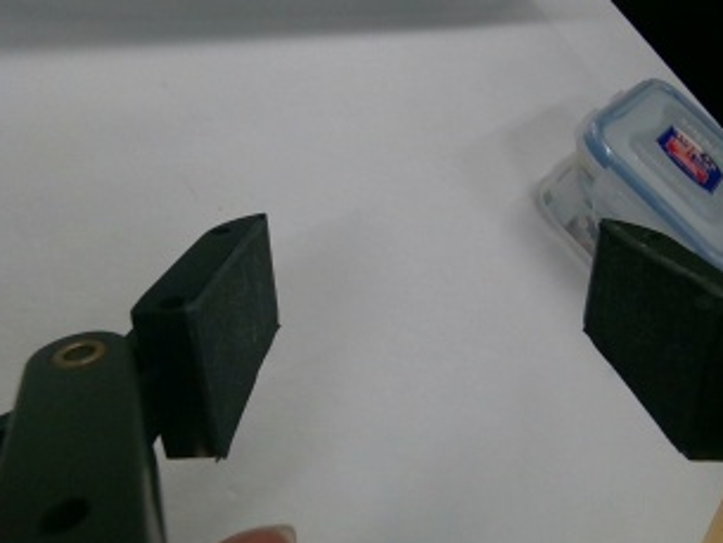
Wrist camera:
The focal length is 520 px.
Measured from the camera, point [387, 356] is 17.9 cm away.
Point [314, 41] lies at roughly 24.7 cm from the camera.
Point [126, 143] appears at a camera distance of 17.8 cm.
